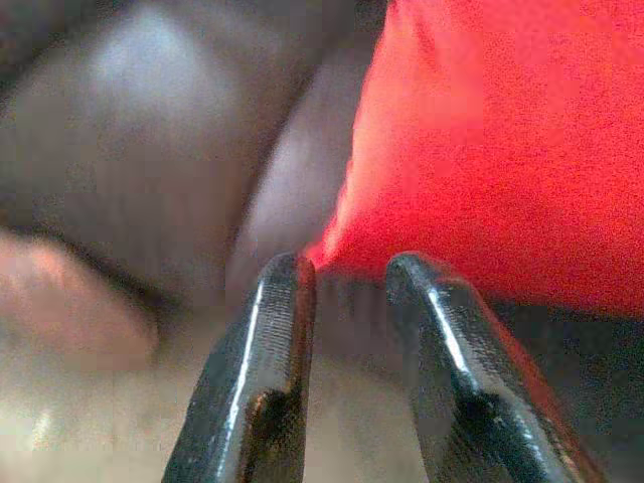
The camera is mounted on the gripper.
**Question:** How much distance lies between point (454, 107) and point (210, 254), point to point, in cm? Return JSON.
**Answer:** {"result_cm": 28.2}

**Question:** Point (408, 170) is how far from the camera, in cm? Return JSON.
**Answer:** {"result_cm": 24.9}

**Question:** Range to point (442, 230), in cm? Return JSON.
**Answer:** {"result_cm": 24.0}

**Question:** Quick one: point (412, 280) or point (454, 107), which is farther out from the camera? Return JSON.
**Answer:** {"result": "point (454, 107)"}

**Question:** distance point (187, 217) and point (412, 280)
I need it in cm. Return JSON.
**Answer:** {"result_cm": 38.0}

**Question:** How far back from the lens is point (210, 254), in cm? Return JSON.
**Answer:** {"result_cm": 42.5}

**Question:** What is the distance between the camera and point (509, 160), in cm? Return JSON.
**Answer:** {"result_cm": 22.7}

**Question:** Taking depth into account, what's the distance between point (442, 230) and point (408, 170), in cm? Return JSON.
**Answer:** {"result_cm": 4.2}

